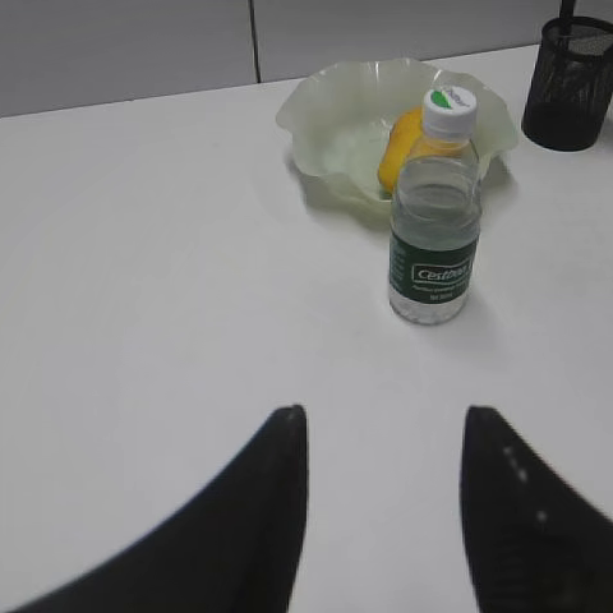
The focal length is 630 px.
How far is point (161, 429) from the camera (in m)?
0.40
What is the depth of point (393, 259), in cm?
43.6
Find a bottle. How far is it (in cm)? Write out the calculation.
Position in the image: (436, 198)
Opposite edges: (392, 203), (480, 207)
Span in the image = √((480 - 392)² + (207 - 203)²) = 88 px
Real span ≈ 5.6 cm
Depth = focal length · real span / span in the image = 630 · 5.6 / 88 = 40.1 cm
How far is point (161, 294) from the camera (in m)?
0.47
